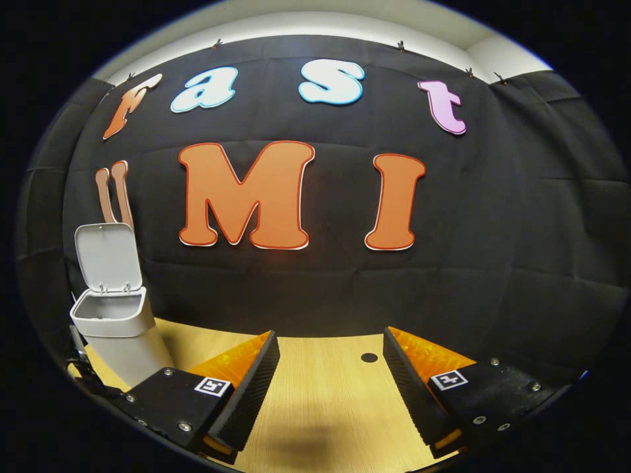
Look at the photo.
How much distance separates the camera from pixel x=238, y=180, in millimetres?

501 millimetres.

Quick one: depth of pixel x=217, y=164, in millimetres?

486 millimetres.

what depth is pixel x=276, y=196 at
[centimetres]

52.1 centimetres.

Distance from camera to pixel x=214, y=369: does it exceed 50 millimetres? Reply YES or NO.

YES.

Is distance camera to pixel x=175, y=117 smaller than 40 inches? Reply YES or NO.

YES.

